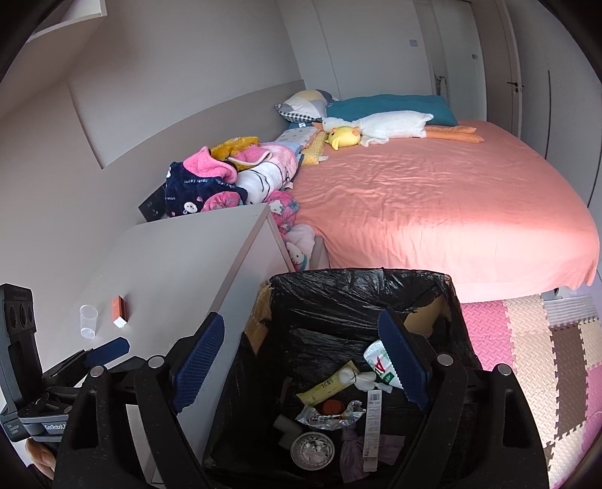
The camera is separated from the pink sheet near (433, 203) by 747mm.
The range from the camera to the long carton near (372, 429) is 310mm.
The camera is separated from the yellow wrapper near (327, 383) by 413mm.
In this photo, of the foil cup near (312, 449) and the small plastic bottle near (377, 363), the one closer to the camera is the foil cup.
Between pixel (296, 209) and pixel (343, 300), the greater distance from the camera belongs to pixel (296, 209).
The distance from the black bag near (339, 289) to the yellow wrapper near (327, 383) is 205mm.
